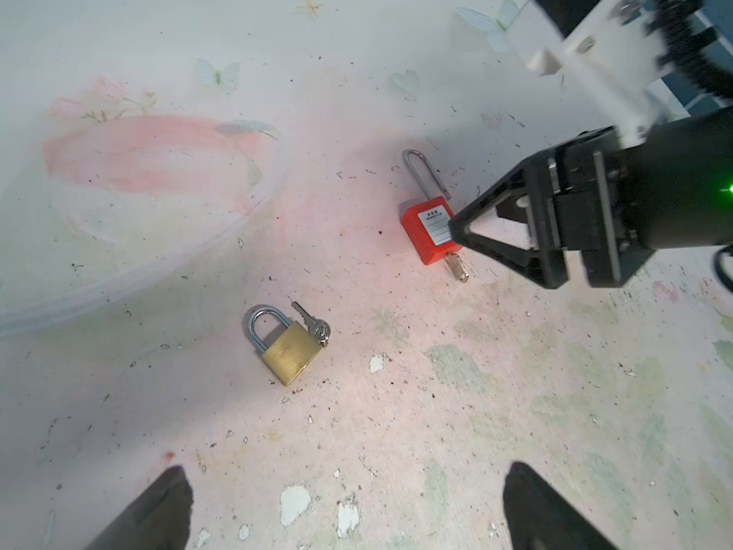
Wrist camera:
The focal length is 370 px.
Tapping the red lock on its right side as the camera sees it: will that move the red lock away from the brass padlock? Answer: no
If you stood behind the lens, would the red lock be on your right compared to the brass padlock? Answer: yes
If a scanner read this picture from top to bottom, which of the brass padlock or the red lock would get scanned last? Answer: the brass padlock
